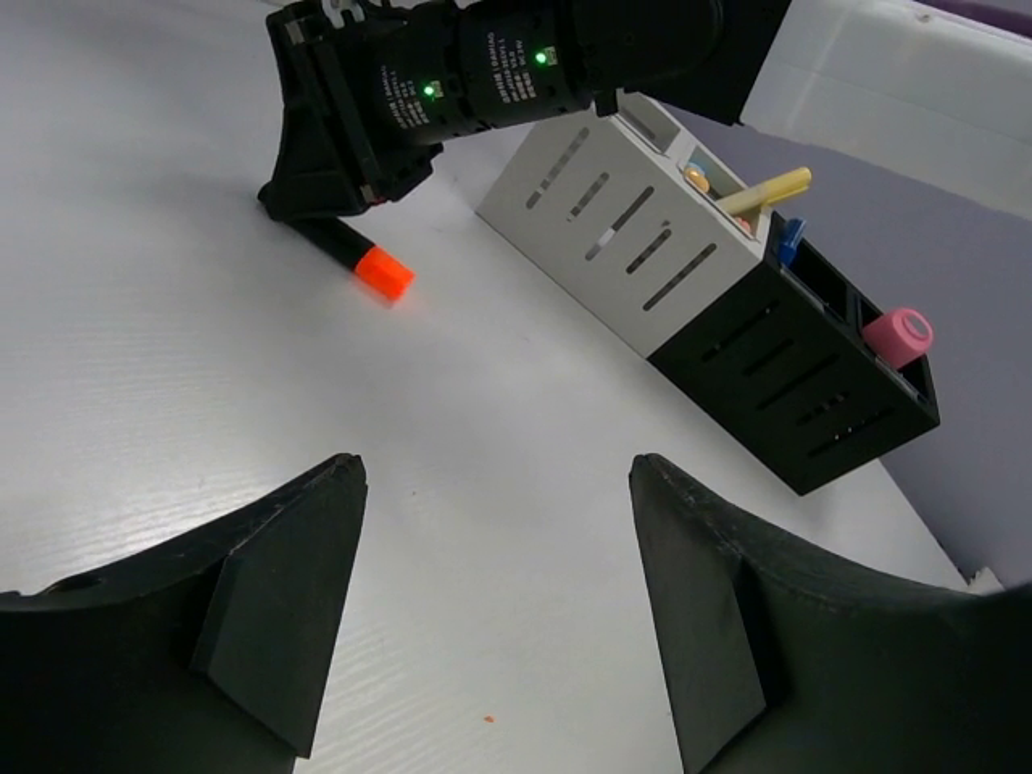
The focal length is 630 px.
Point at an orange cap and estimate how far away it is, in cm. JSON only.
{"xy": [378, 270], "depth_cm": 39.5}
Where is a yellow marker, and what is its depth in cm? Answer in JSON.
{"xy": [790, 184], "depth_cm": 49.0}
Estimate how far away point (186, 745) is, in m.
0.075
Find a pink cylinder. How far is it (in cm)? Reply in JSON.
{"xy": [900, 334], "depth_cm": 48.4}
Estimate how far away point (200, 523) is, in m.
0.268
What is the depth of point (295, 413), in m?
0.322
